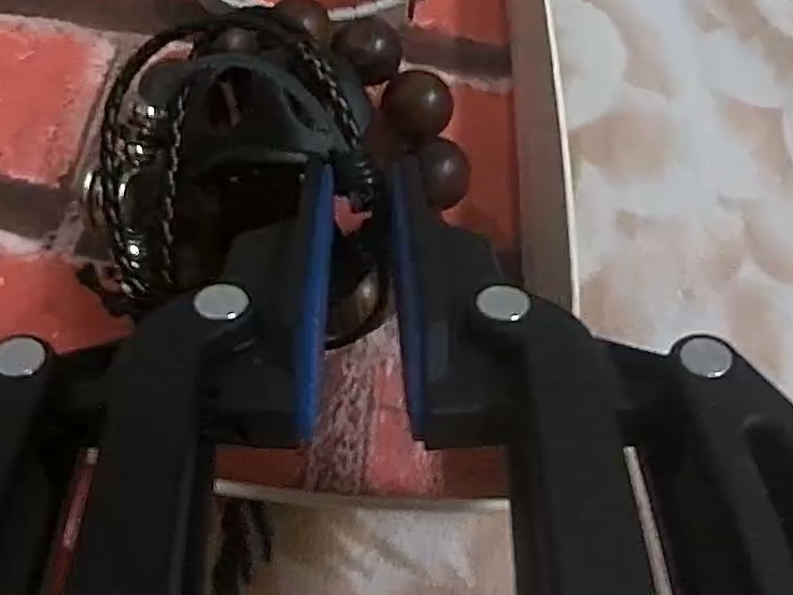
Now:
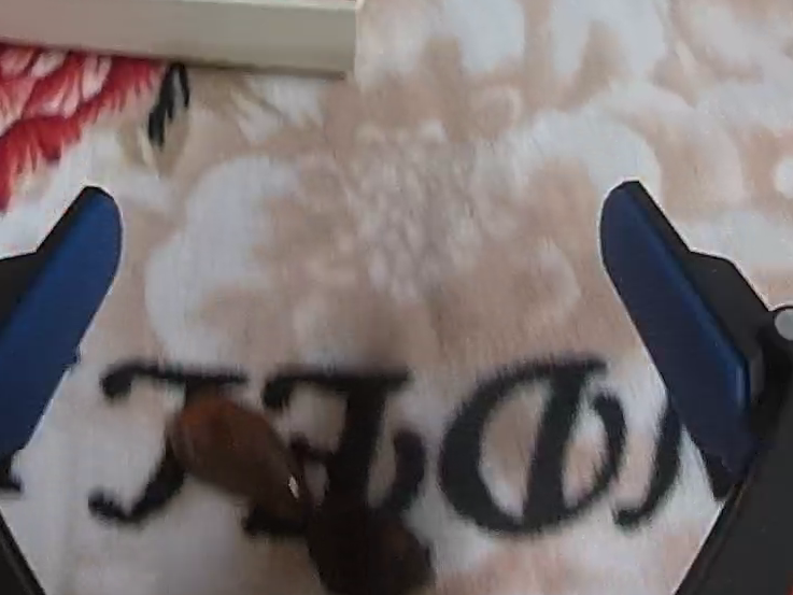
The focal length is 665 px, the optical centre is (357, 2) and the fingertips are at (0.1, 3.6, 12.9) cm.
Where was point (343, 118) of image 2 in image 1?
[501, 569]
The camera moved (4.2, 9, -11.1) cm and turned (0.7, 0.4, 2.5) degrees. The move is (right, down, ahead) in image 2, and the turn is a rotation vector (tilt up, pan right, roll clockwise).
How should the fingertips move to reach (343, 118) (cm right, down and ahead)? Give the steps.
In image 1: (501, 569)
Lens distortion: too large to triangulate
Depth ≈ 21.4 cm
Right of the camera = (x - centre x) · depth / focal length = (343 - 357) · 21.4 / 665 = -0.5 cm
Down from the camera = (y - centre y) · depth / focal length = (118 - 2) · 21.4 / 665 = 3.7 cm
From the fingertips = (right, down, depth) - fingertips = (-0.5, 3.7, 21.4) - (0.1, 3.6, 12.9) = (-0.6, 0.1, 8.5) cm
Would the fingertips close on that exact spot? no
